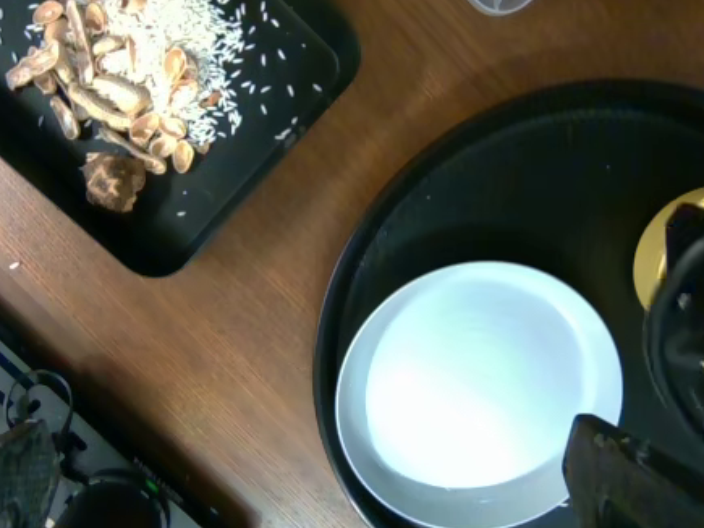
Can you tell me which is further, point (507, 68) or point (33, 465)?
point (507, 68)

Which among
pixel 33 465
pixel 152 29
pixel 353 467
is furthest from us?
pixel 353 467

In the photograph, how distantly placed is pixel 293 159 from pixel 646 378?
283 mm

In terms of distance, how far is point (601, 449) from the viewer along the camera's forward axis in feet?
0.286

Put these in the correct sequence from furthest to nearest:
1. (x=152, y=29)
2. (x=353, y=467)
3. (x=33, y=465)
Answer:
(x=353, y=467) > (x=152, y=29) > (x=33, y=465)

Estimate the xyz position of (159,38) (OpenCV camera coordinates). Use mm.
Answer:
(-119, -139, 313)

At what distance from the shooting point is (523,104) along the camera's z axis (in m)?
0.328

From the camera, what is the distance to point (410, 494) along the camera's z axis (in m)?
0.365

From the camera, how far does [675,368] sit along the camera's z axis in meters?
0.229

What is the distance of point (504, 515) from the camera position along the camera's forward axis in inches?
14.50

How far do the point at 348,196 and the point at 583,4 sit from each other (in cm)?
18.7

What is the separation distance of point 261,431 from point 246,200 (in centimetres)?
16.1

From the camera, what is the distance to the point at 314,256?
0.346 metres

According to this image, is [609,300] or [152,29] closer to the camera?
[152,29]

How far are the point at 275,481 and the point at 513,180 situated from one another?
26.3 centimetres

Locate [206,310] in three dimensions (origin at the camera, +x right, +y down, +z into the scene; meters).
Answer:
(-0.098, 0.031, 0.347)

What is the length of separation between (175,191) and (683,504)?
315 mm

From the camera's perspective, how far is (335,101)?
0.325 metres

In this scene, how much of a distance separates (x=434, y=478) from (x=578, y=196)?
8.49 inches

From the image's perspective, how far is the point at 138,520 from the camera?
30.3 centimetres

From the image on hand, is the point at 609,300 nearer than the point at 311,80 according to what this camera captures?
No

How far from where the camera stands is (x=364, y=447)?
14.11 inches

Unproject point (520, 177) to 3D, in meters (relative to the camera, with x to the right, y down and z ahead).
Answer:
(0.107, -0.056, 0.345)
